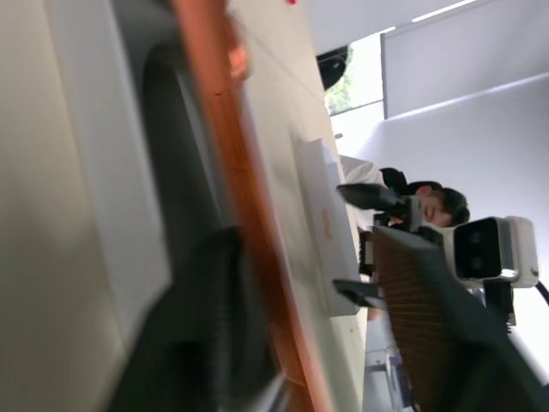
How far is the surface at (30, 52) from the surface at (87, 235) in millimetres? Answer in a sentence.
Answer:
It's about 50 millimetres.
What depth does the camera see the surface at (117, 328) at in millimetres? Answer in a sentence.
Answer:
The surface at (117, 328) sits about 92 millimetres away.
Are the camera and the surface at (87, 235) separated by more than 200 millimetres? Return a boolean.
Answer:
False
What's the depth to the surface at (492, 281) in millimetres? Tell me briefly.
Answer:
Close to 235 millimetres.
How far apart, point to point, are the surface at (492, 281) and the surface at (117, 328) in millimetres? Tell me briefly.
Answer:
Close to 243 millimetres.
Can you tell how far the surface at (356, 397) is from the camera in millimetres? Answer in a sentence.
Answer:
I'd estimate 382 millimetres.
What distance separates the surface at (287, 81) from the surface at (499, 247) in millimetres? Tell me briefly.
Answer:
Around 289 millimetres.
